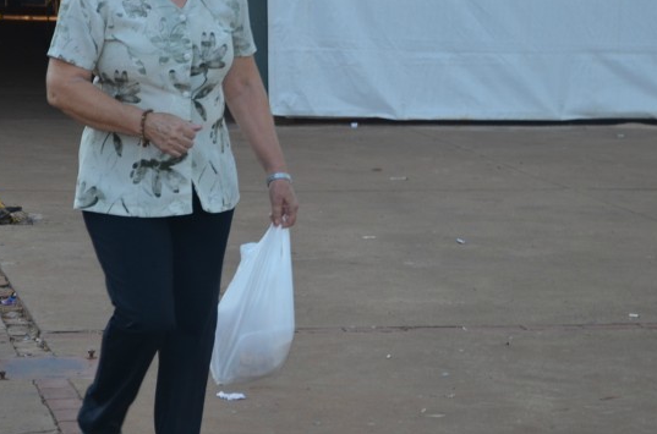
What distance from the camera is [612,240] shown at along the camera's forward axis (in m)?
8.90

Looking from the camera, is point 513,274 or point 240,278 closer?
point 240,278

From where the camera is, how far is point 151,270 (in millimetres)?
4414

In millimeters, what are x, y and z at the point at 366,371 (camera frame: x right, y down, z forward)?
(141, 574, 6236)

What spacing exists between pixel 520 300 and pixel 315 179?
3.60 meters

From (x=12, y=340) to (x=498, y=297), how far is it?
7.22 ft

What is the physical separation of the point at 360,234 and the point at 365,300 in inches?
62.2

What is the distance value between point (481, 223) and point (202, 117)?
16.2 ft

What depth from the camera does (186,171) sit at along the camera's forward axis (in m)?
4.44

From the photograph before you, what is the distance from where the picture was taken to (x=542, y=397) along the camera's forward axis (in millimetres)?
5880

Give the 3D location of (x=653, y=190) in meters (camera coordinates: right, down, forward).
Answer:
(2.06, -0.17, 10.60)

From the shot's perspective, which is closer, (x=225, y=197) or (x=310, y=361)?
(x=225, y=197)

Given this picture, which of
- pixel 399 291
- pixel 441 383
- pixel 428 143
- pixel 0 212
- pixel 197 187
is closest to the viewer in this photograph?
pixel 197 187

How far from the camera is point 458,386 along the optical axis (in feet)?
19.8

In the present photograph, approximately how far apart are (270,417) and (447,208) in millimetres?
4336

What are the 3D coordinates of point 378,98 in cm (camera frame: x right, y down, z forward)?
(40, -96, 1351)

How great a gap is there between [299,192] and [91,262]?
2505 mm

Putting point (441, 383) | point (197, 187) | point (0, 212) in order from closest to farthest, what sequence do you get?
point (197, 187), point (441, 383), point (0, 212)

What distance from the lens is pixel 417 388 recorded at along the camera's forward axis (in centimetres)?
600

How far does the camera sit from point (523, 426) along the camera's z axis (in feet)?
18.2

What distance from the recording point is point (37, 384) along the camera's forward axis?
233 inches

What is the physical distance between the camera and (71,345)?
651cm

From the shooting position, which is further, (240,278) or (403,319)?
(403,319)
